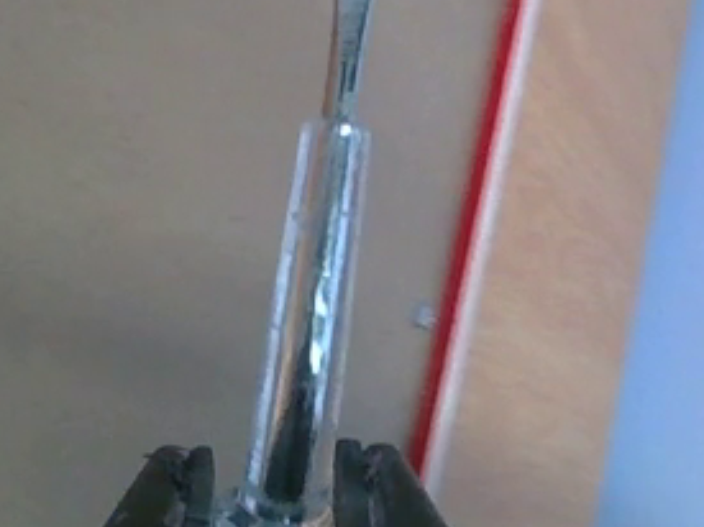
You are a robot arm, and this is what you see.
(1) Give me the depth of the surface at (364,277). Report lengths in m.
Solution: 0.367
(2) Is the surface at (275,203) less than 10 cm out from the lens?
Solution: no
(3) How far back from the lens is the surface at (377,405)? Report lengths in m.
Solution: 0.394
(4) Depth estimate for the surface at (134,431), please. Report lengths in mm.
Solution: 266
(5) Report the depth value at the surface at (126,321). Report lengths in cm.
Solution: 25.4
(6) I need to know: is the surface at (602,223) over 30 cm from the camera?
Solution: yes
